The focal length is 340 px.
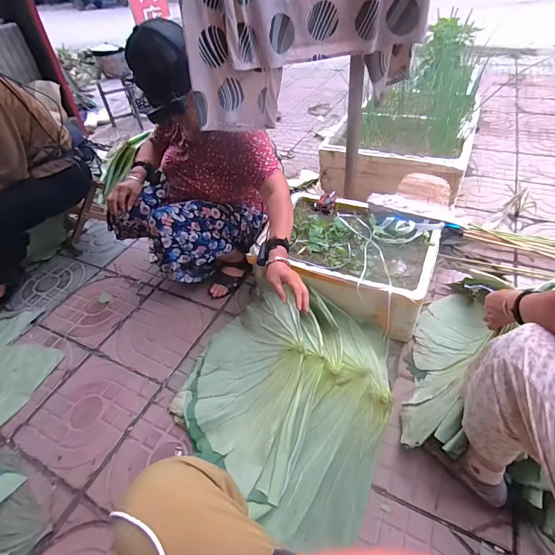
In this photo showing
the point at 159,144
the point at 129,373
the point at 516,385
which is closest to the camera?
the point at 516,385

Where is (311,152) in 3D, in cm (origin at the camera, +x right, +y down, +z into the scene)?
(22.5, -81.8, 216.6)

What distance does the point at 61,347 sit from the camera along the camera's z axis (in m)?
1.20

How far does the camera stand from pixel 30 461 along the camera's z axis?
94.6 cm

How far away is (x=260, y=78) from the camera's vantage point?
730 mm

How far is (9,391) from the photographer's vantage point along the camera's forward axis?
3.567ft

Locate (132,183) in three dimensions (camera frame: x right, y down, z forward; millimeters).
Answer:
(-490, -320, 1145)

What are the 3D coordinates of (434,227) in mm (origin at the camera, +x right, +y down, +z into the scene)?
(529, -167, 1113)

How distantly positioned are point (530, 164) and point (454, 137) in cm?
89.6

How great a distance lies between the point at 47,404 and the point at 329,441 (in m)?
0.86

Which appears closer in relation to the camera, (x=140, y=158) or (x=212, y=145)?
(x=212, y=145)

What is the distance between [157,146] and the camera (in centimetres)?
125.1

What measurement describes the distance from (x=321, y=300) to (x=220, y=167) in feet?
1.73

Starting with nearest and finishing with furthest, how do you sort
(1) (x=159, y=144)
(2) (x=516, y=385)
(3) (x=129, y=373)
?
(2) (x=516, y=385)
(3) (x=129, y=373)
(1) (x=159, y=144)

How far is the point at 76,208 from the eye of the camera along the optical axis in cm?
148.5

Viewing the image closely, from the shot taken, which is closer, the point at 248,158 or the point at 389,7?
the point at 389,7

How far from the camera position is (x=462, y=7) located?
200.6cm

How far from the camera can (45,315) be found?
132.5cm

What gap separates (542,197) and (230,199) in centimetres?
152.7

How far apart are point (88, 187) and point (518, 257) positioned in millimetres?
1830

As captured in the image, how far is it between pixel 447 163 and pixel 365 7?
32.27 inches

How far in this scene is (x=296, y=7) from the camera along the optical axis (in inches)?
26.06

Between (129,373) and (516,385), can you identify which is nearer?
(516,385)
